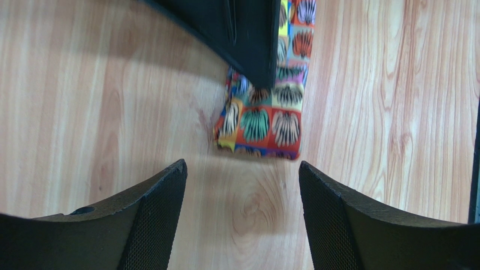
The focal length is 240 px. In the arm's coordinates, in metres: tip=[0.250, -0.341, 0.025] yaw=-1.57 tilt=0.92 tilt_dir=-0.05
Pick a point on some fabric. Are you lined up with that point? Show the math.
Fabric: at (257, 128)
Spot straight below the gripper: (240, 166)
Gap right in the image ~ 0.009 m
Gap up in the image ~ 0.024 m
Image right, in the arm's axes = (cos(yaw), sin(yaw)) = (cos(-1.57), sin(-1.57)) = (0.001, -1.000)
Image up, in the arm's axes = (-sin(yaw), cos(yaw)) = (1.000, 0.001)
Move = gap right * image right + gap up * image up = 0.009 * (0.001, -1.000) + 0.024 * (1.000, 0.001) = (0.024, -0.009) m
New position = tip + move = (0.250, -0.341) + (0.024, -0.009) = (0.274, -0.350) m
Length of the move = sqrt(0.024**2 + (-0.009)**2) = 0.026 m
Lined up (within 0.02 m)? 0.026 >= 0.02, so no
